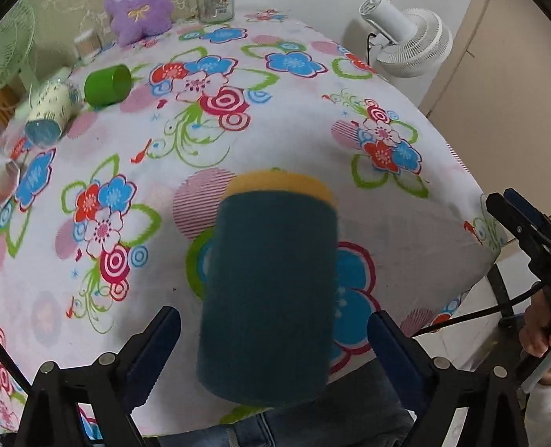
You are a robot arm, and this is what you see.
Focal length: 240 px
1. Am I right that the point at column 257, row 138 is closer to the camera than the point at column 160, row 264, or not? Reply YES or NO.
NO.
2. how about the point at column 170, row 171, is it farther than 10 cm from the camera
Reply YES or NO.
YES.
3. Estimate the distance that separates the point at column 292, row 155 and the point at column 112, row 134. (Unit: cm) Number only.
19.2
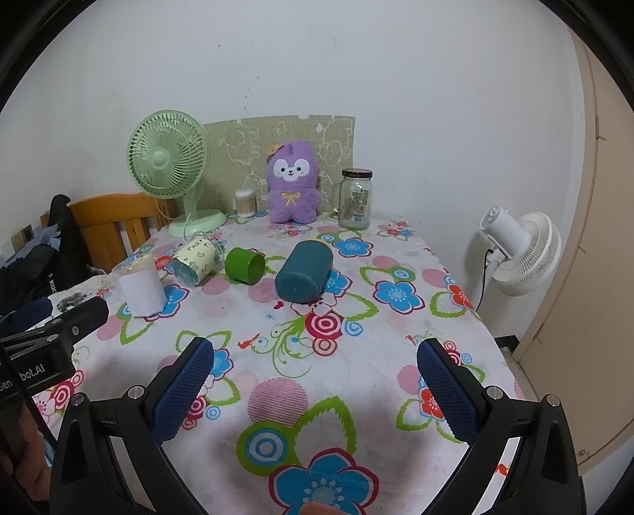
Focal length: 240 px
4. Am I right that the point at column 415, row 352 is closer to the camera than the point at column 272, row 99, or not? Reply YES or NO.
YES.
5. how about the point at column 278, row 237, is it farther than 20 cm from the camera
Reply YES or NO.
YES.
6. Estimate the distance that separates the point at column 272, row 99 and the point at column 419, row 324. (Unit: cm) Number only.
64.4
